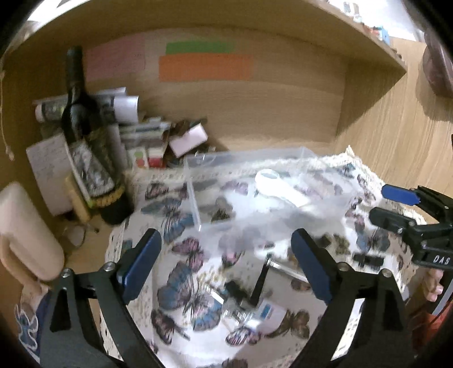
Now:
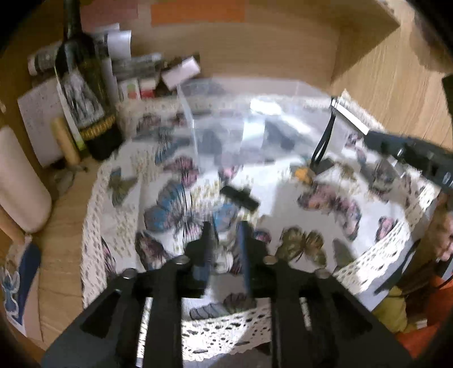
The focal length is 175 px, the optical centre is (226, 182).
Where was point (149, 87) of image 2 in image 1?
[157, 154]
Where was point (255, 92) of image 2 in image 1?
[261, 159]
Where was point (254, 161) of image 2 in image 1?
[255, 245]
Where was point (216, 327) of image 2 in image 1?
out of view
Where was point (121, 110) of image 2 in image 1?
[130, 177]
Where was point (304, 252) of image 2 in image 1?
[290, 328]
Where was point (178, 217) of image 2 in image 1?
[186, 298]
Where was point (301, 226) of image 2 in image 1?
[291, 308]
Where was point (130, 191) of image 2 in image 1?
hidden
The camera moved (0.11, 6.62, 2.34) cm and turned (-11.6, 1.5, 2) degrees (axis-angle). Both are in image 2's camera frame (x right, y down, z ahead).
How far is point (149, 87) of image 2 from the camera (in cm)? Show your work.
Same point in image 1: (157, 154)
Lens distortion: too large to triangulate
Estimated depth ~ 25.2 cm
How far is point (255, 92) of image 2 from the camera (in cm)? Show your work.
Same point in image 1: (261, 159)
Lens distortion: too large to triangulate
Estimated depth ~ 31.9 cm
